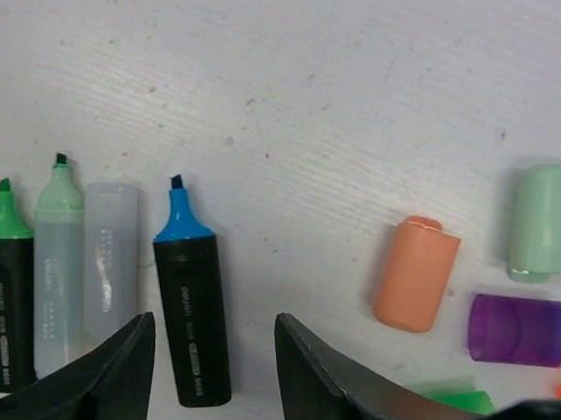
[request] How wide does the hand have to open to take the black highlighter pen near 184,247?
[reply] Somewhere near 1.0 in.
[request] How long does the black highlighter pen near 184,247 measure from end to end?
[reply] Best guess, 3.9 in.
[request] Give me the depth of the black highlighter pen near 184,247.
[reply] About 7.1 in.
